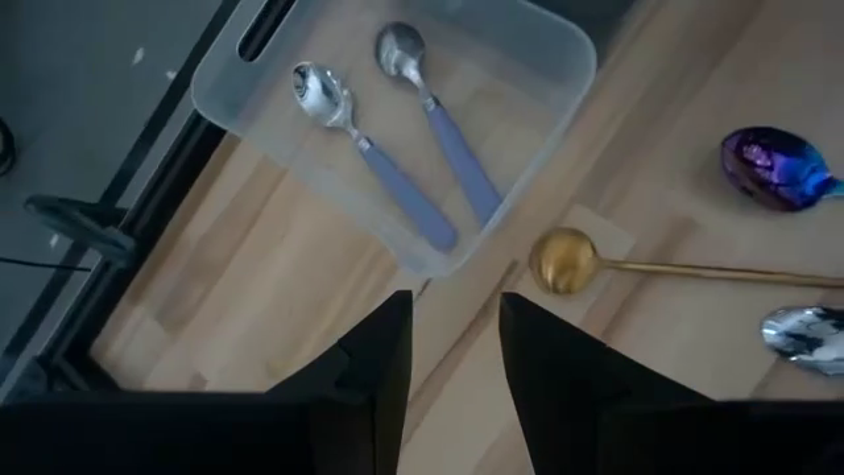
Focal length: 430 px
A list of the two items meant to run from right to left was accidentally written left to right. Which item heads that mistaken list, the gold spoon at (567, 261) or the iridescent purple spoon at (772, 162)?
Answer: the gold spoon
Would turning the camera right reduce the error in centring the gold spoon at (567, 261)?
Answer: yes
